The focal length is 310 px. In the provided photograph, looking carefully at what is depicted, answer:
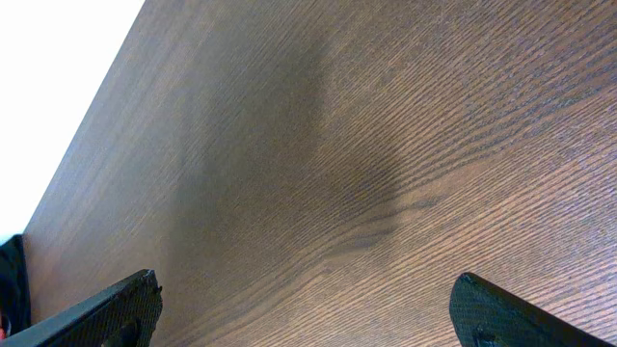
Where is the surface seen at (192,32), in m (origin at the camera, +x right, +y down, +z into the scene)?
(-0.129, -0.159, 0.353)

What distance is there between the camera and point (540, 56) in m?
0.171

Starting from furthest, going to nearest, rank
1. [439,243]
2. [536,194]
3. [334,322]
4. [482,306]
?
[334,322] → [439,243] → [536,194] → [482,306]

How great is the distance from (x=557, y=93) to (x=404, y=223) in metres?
0.112

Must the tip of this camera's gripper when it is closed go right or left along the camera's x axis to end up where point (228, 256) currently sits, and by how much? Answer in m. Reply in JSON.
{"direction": "left", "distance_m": 0.075}

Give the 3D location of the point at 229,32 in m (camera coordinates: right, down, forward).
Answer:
(-0.077, -0.143, 0.318)

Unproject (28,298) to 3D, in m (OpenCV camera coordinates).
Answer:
(-0.565, 0.257, 0.632)

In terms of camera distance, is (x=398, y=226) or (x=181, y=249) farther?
(x=181, y=249)

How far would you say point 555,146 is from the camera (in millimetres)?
166

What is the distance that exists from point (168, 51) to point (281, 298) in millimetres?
316

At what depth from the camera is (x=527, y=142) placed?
17.3cm

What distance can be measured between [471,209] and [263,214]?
168mm

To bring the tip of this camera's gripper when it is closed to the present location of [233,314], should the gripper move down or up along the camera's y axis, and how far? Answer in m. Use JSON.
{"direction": "down", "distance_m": 0.102}

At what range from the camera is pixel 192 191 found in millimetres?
342

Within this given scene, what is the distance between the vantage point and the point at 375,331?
0.219m

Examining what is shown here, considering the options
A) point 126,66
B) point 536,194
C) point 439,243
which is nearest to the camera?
point 536,194

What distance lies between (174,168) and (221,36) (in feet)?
0.512

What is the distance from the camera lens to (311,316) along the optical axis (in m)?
0.249

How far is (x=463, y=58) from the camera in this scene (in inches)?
7.62

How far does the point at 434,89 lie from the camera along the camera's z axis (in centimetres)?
20.3

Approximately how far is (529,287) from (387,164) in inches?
4.23

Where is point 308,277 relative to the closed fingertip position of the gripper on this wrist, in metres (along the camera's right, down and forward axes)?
(0.002, 0.050, 0.157)

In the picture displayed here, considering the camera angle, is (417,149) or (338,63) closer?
(417,149)

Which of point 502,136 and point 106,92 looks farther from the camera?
point 106,92

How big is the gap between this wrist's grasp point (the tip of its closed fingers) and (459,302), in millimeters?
46

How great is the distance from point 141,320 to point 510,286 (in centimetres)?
18.6

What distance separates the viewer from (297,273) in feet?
0.848
